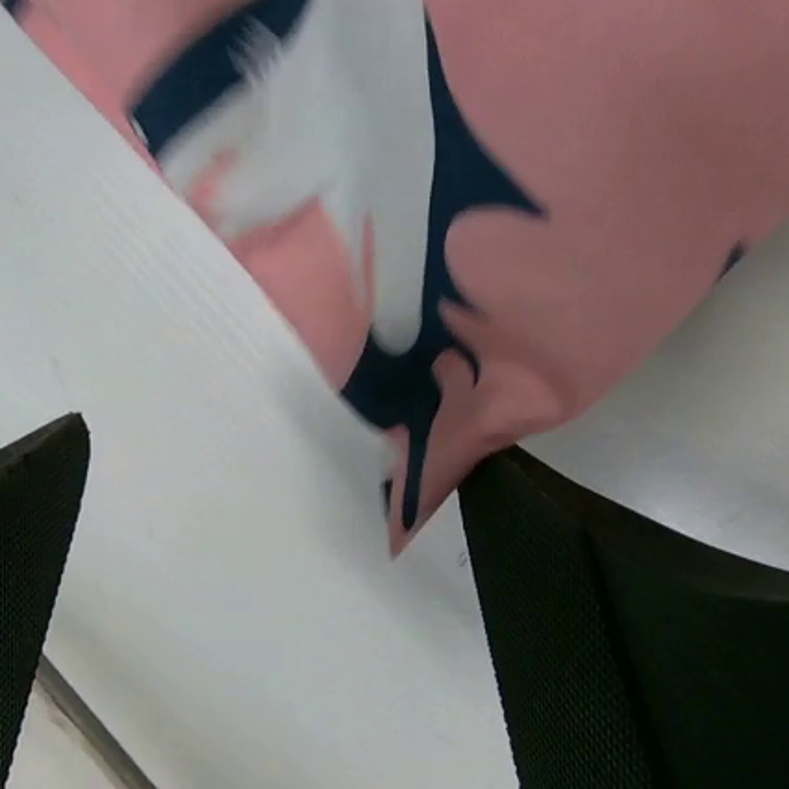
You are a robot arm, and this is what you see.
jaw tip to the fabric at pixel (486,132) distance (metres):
0.072
